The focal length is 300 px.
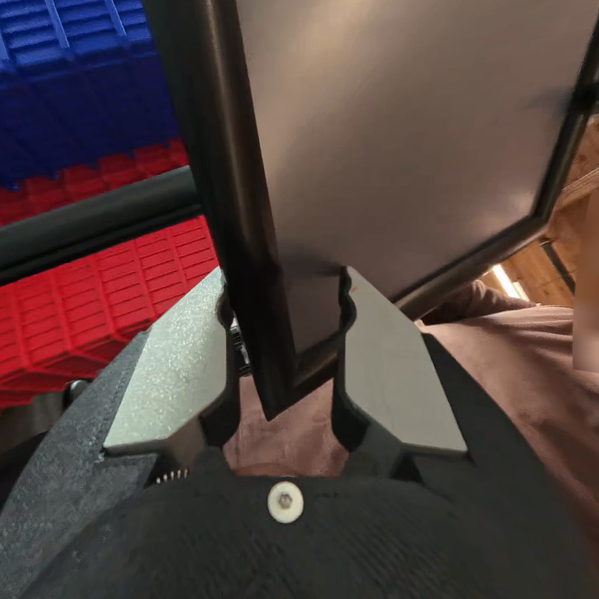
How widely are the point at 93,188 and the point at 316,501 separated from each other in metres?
0.97

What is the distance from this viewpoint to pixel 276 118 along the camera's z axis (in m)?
0.10

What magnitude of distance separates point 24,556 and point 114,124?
80.3 centimetres

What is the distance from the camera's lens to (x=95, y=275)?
0.70 metres

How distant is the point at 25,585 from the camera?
4.2 centimetres

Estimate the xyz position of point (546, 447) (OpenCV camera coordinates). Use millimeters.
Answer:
(219, 131, 277)

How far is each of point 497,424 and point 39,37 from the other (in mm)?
779

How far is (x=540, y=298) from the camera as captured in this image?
266.2 centimetres

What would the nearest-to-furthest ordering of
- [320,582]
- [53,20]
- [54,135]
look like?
[320,582] < [53,20] < [54,135]

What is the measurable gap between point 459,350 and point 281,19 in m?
0.35

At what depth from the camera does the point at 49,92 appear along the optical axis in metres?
0.51

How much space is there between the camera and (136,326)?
695 millimetres

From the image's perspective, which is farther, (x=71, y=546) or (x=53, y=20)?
(x=53, y=20)

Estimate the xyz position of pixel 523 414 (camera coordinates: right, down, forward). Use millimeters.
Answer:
(211, 108, 292)

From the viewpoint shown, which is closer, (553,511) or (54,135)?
(553,511)

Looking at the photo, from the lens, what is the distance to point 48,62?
0.47 m

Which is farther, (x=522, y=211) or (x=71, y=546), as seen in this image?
(x=522, y=211)

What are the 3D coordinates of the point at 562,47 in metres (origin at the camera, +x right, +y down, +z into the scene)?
(0.154, -0.149, 0.179)

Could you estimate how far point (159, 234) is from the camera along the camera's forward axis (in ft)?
2.46

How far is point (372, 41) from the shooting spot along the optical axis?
4.14 inches

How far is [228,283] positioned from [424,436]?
8.0 centimetres

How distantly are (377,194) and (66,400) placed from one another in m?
1.60

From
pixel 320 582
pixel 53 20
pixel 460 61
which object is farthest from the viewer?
pixel 53 20
